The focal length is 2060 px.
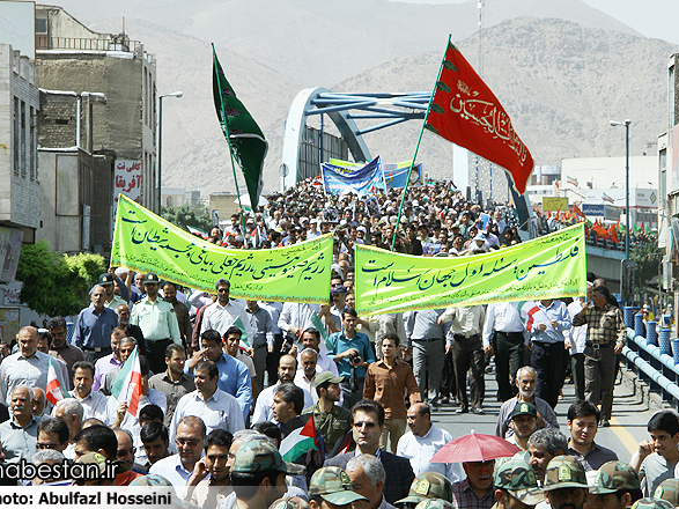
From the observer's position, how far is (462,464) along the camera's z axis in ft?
46.7

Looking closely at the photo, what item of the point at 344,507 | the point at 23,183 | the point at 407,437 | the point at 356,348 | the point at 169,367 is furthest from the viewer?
the point at 23,183

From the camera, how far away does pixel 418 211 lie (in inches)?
2793

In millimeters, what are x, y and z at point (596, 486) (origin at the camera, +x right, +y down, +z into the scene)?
(1368, 1235, 10987)

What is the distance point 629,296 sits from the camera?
67.4m

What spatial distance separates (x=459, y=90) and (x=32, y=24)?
1986 inches

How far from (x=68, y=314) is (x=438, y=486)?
195ft

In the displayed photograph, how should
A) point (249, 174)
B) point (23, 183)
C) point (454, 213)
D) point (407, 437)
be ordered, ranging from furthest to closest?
1. point (454, 213)
2. point (23, 183)
3. point (249, 174)
4. point (407, 437)

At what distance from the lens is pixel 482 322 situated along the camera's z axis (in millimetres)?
28029

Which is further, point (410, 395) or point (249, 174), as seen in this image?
point (249, 174)

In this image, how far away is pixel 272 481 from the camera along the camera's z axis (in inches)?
403

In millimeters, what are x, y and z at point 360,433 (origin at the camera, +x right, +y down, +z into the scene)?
(142, 1222, 14119)

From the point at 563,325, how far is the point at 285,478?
1515 cm

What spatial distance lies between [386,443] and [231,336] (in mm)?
2358

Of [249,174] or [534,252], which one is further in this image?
[249,174]

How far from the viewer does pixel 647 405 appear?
29547 mm

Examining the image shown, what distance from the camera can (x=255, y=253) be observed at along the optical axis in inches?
950

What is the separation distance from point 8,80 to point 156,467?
1540 inches

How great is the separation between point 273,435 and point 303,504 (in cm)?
487

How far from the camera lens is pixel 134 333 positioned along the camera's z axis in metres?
23.5

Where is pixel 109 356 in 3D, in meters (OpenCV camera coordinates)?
(-2.26, 1.00, 20.28)

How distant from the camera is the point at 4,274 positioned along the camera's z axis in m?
57.7
